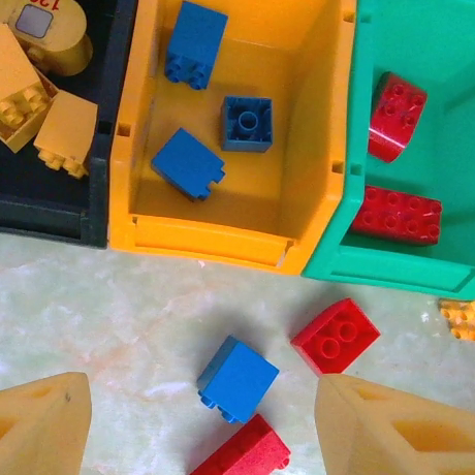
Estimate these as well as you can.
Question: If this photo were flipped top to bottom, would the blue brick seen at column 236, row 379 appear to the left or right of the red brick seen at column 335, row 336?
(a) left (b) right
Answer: a

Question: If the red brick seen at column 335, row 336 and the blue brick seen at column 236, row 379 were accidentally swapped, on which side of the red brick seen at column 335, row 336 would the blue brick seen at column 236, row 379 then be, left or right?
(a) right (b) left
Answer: a

